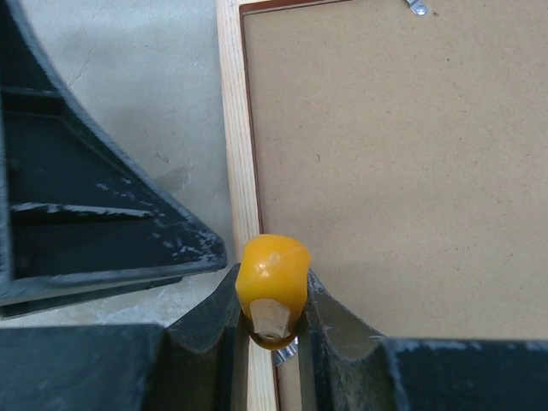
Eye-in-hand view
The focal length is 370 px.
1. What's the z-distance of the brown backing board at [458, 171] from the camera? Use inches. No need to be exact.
That's 8 inches.
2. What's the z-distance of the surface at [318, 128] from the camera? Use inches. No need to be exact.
That's 8 inches.
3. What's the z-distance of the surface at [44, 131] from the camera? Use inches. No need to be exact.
That's 5 inches.
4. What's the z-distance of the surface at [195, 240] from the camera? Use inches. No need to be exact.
That's 6 inches.
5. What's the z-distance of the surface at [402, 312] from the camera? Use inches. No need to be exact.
That's 8 inches.
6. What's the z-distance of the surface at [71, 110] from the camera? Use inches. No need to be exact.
That's 5 inches.
